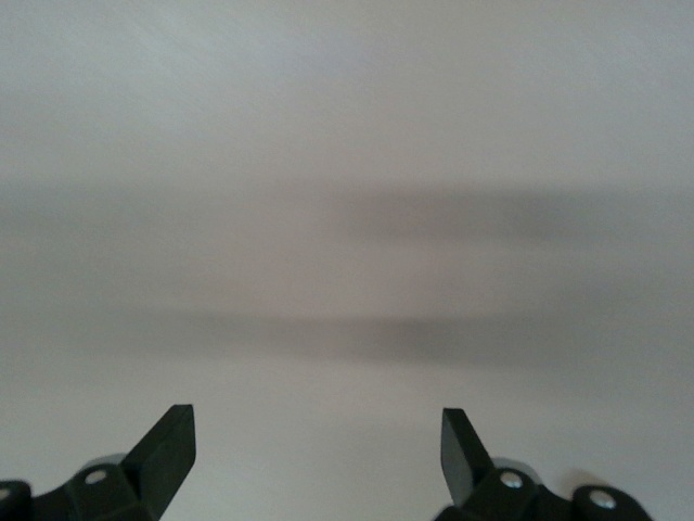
How far off is the spot at pixel (155, 207) from whoever took this picture? Measure in centimetres. Just the number.
Answer:
26
Can you see whether the spot at pixel (42, 364) or the spot at pixel (367, 65) is farther from the camera?
Answer:
spot at pixel (42, 364)
Based on this photo, what's the distance between the spot at pixel (331, 268) and the spot at pixel (476, 302)? Measure in centimetres. Just the number.
Answer:
10
Are the camera and the spot at pixel (106, 375) separated by more than 16 cm? Reply YES or NO.
Answer:
YES
I'd like to know the distance between the spot at pixel (155, 207) and the spot at pixel (42, 364). Measure in centimetres. Just the number.
Answer:
15
So how far is the spot at pixel (106, 375) from the spot at pixel (367, 65)? Measure in centimetres. Just the number.
Answer:
28
From the camera, how far is the spot at pixel (476, 302)? Measure in centimetres. Just the number.
Answer:
27
I want to know how far the spot at pixel (331, 268) is from the camera. Measure in centimetres. Just the number.
Answer:
27
